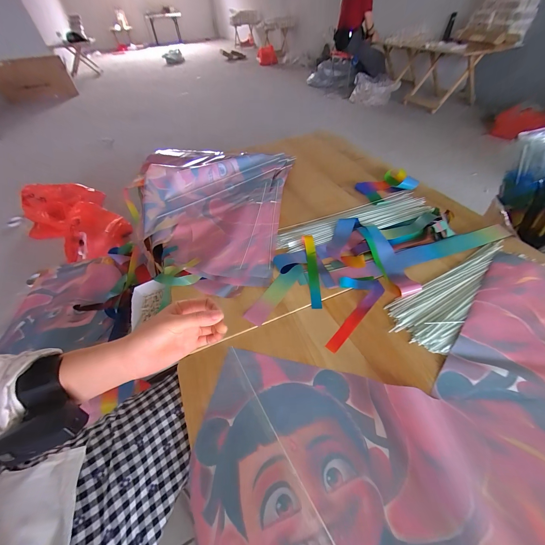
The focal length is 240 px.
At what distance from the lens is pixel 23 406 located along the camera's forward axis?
0.242 m

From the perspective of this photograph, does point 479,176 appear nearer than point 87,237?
No

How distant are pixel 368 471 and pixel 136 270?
2.502 ft

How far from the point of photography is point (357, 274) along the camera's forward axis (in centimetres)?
49.8

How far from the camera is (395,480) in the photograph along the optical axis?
29.0 cm

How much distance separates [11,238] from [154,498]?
2087mm

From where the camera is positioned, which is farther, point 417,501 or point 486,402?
point 486,402

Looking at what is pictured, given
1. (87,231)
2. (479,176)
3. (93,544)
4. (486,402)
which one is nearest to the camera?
(93,544)

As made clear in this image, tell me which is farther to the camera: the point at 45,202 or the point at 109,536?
the point at 45,202

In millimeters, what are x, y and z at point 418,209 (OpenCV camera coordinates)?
(381, -164, 618)

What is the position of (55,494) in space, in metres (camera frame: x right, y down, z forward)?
(-0.254, 0.260, 0.277)

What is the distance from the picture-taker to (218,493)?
289 mm

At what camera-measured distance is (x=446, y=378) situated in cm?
36.2

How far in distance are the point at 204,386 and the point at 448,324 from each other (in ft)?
1.409

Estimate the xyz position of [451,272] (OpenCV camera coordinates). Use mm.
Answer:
(369, 0, 488)

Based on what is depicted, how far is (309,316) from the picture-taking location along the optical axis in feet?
1.463

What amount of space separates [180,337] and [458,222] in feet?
2.182

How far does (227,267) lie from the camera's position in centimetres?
51.4

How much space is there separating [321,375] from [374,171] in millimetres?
687

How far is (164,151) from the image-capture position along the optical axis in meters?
0.940

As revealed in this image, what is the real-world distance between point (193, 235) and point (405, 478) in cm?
58.5

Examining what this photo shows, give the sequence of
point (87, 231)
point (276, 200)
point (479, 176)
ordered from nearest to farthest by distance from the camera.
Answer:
point (276, 200) < point (87, 231) < point (479, 176)

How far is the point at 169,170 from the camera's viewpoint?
2.208 feet
